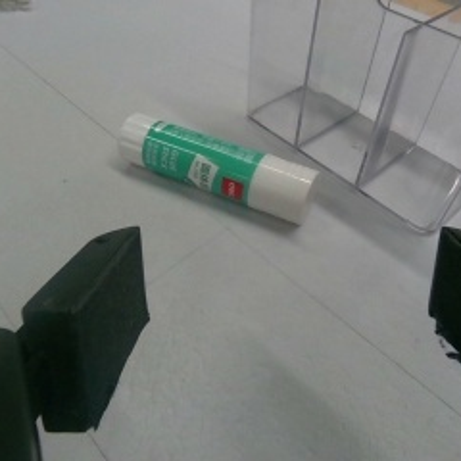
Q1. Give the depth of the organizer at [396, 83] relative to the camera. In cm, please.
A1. I'd say 16.7 centimetres.

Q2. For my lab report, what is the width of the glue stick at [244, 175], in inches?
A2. Close to 0.9 inches.

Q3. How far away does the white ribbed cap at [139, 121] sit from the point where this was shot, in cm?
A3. 20.1 centimetres from the camera.

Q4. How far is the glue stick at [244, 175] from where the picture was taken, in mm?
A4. Roughly 185 millimetres.

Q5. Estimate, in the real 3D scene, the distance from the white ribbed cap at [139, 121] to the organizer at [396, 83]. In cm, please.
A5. 11.8 centimetres

